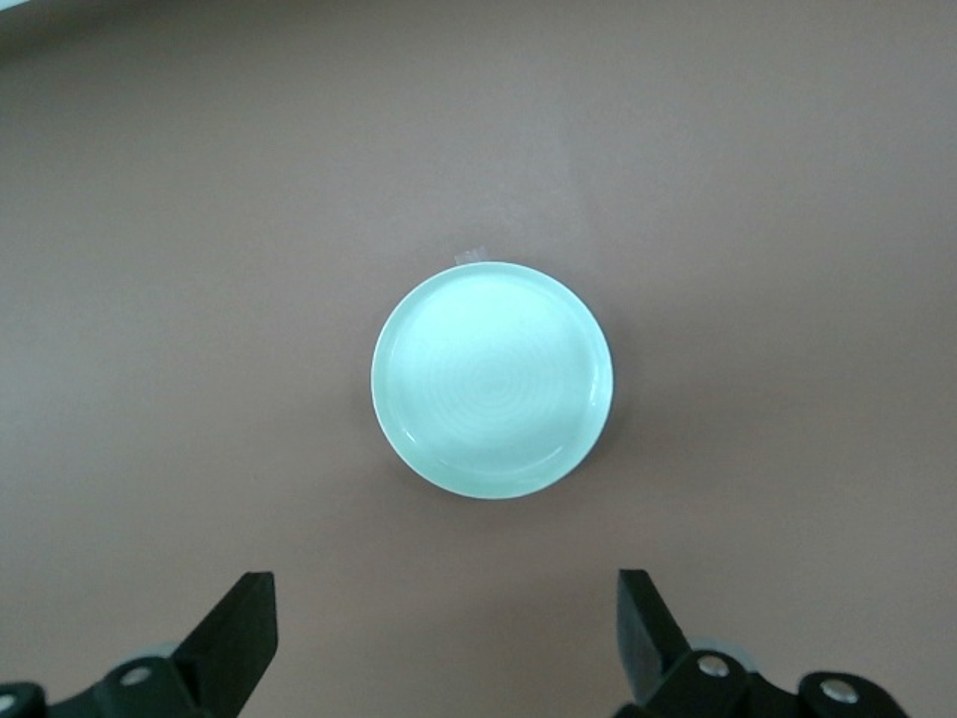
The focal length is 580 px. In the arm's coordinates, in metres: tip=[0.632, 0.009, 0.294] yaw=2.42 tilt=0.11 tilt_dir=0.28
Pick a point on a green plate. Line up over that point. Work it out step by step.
Green plate: at (494, 382)
Going straight down, the gripper lands at: (491, 378)
Error right in the picture ≈ 0.001 m
Error up in the picture ≈ -0.003 m
Picture right, in the arm's axes = (cos(yaw), sin(yaw)) = (cos(2.42), sin(2.42)) = (-0.751, 0.661)
Picture up, in the arm's axes = (-sin(yaw), cos(yaw)) = (-0.661, -0.751)
Move = error right * picture right + error up * picture up = 0.001 * (-0.751, 0.661) + (-0.003) * (-0.661, -0.751) = (0.001, 0.003) m
Target = tip + move = (0.632, 0.009) + (0.001, 0.003) = (0.633, 0.012) m
Length of the move = sqrt(0.001^2 + 0.003^2) = 0.003 m
Already lined up (within 0.02 m)? 0.003 < 0.02, so yes
